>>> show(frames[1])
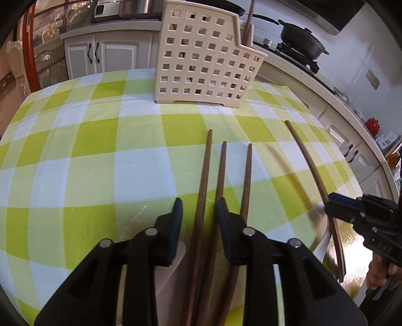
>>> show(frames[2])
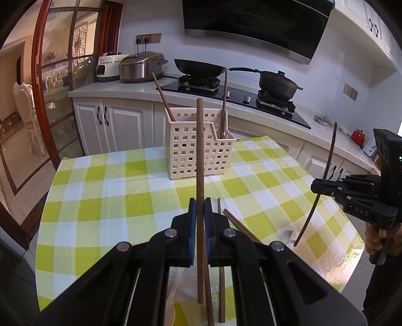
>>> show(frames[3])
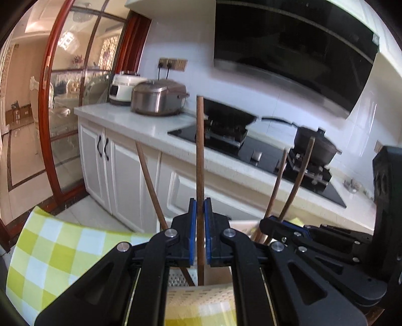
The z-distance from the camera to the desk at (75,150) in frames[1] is 132 mm.
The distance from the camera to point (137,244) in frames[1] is 67 mm.
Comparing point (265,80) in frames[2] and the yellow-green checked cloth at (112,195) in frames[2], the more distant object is point (265,80) in frames[2].
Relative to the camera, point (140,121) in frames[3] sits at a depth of 680 mm.
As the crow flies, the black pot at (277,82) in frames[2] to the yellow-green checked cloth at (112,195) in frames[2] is 842 mm.
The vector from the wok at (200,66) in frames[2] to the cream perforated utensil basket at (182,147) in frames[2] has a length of 606 mm.
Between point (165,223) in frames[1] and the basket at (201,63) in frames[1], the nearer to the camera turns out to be point (165,223) in frames[1].
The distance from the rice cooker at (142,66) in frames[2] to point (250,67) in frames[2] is 752 mm.
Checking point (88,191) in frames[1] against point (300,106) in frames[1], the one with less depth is point (88,191) in frames[1].
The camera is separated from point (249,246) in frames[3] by 68 mm.
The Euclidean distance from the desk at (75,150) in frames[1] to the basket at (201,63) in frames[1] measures 184 mm.
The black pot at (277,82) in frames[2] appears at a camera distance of 643 mm.
